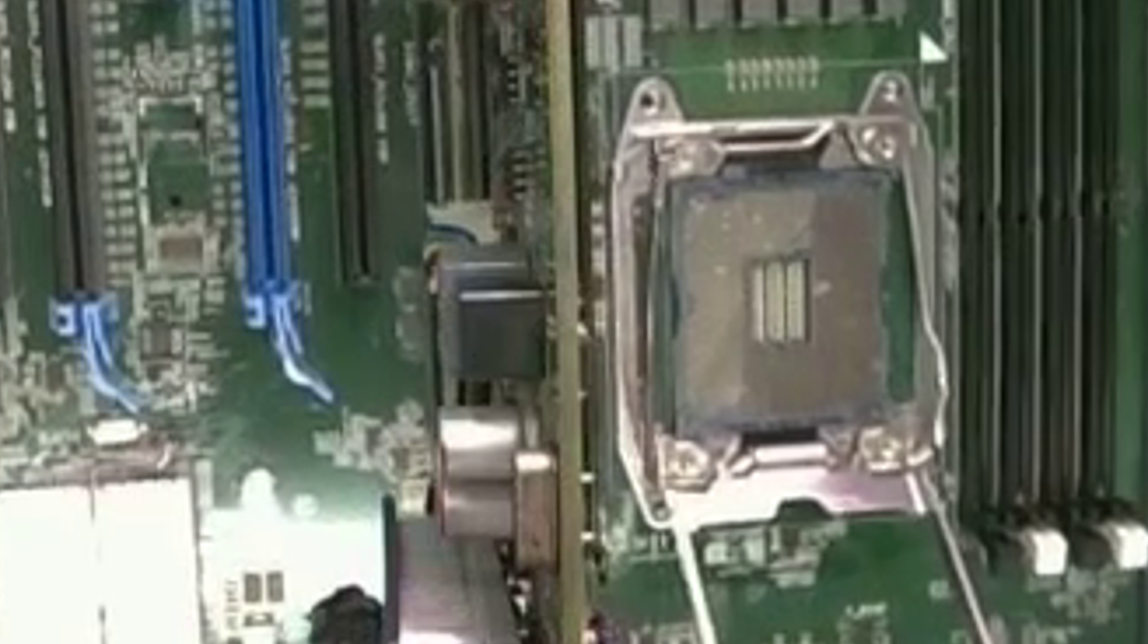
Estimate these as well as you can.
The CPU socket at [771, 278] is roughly 75 mm across.
